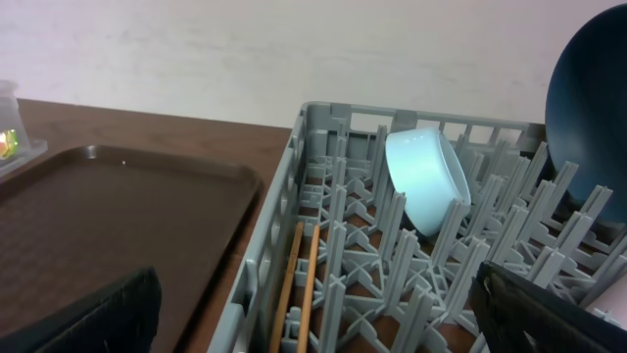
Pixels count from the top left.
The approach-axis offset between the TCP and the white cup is 8.3 in.
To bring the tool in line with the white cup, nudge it right.
